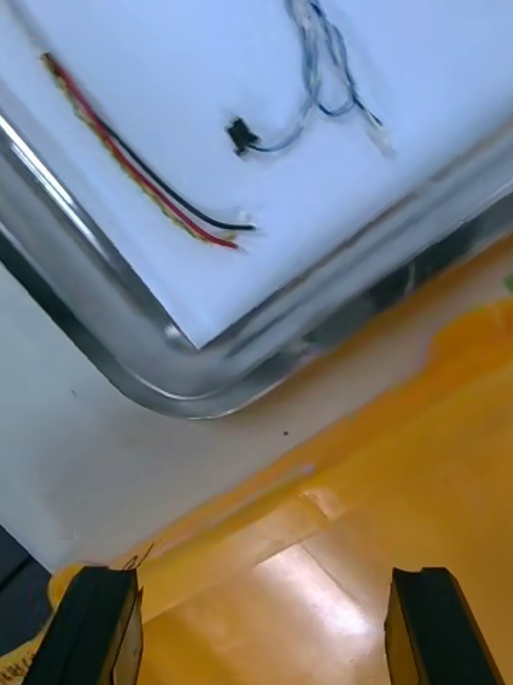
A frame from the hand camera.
**Question:** Can you estimate how far point (424, 482) is from point (169, 651) (millimetres)? Tell me briefly.
**Answer:** A straight line from point (169, 651) to point (424, 482) would be 179 mm long.

**Question:** Calculate the distance from point (500, 172) to point (363, 270). In millimetres, please. Tell me briefly.
**Answer:** Taking depth into account, point (500, 172) and point (363, 270) are 52 mm apart.

**Question:** Camera-to-point (169, 651) range (millimetres)? Tell me briefly.
**Answer:** The z-distance from the camera to point (169, 651) is 315 mm.

